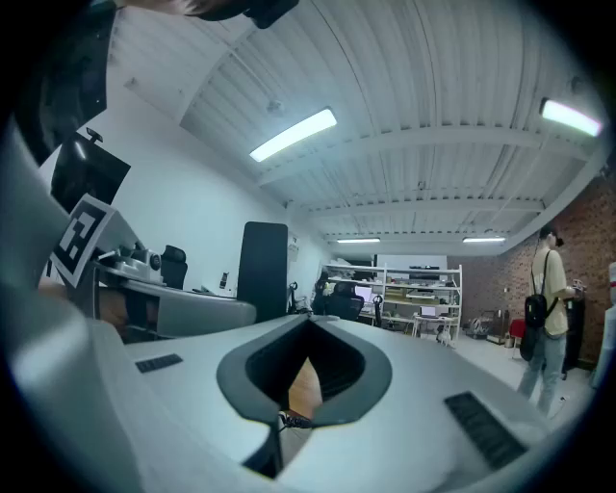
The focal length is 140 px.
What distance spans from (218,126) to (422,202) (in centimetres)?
365.8

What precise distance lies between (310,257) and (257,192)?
2.128m

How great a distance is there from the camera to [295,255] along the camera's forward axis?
10.822 feet

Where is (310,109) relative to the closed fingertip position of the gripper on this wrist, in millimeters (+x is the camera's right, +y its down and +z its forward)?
(35, -1595, 1211)

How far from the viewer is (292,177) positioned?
260.3 centimetres

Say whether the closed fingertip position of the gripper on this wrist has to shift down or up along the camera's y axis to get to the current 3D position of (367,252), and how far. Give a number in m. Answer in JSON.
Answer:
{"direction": "down", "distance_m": 0.241}

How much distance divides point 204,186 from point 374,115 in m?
2.502

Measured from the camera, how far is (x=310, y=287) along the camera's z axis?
3941 millimetres

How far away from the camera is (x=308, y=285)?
3834 millimetres

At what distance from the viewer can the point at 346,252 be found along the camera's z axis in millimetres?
4865

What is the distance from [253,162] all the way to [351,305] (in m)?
2.678

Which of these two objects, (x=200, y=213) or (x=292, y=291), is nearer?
(x=200, y=213)

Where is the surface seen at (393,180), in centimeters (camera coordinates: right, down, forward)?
(141.0, -104.6, 210.0)

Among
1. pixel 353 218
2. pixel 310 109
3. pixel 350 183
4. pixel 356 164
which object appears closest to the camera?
pixel 310 109

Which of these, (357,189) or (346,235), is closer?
(357,189)

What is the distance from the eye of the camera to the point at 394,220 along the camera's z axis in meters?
3.257

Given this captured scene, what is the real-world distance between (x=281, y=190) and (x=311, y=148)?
1.308m

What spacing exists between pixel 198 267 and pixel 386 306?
5131 millimetres

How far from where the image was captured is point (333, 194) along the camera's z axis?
2.884 meters

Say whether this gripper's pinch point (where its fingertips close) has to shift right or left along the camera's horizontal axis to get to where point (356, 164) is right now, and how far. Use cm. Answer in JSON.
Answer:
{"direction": "right", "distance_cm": 74.9}

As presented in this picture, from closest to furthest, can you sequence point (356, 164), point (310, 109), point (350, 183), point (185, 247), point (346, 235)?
point (310, 109), point (185, 247), point (356, 164), point (350, 183), point (346, 235)

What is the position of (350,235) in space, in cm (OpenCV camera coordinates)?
(138.1, -26.6, 457.8)

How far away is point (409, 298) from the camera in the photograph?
2998 mm

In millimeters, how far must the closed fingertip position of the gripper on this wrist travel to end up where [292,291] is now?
2942

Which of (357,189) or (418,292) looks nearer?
(357,189)

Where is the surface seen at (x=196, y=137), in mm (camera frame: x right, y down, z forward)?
(-1836, -1761, 1728)

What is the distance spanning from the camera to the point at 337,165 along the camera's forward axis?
2120mm
